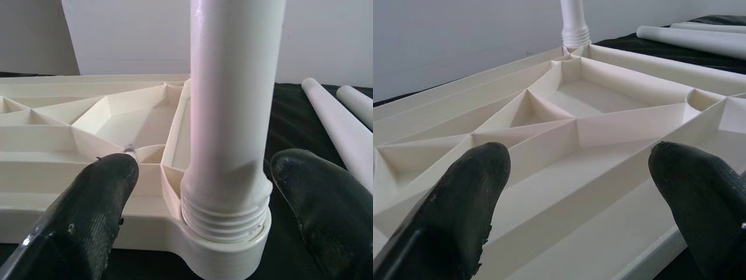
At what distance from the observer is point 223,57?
0.077 meters

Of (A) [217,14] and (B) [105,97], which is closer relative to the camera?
(A) [217,14]

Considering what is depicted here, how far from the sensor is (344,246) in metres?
0.061

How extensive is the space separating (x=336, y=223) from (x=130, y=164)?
7.1 cm

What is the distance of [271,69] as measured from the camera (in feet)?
0.275

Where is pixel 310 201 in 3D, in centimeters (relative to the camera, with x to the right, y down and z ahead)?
(3.8, 2.0, 7.3)

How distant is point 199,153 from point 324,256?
5.3 centimetres

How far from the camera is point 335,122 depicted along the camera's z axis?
299mm

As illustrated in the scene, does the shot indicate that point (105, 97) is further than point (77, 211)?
Yes

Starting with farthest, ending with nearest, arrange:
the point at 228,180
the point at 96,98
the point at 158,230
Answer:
1. the point at 96,98
2. the point at 158,230
3. the point at 228,180

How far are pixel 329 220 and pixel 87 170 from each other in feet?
0.244

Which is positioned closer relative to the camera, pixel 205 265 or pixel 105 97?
pixel 205 265

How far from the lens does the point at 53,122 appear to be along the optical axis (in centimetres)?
27.4

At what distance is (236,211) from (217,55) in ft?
0.214

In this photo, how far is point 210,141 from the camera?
0.091m

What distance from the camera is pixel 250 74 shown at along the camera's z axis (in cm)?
8.0

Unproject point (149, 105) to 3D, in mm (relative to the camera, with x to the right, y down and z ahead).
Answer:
(-61, -50, 383)

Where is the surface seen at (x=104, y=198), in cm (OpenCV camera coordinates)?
(-2.4, 1.8, 6.9)

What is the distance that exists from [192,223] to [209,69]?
73 millimetres

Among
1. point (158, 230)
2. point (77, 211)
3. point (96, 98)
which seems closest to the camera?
point (77, 211)

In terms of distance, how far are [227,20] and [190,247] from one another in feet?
0.337

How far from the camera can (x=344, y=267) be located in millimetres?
61

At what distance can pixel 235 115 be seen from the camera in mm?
85
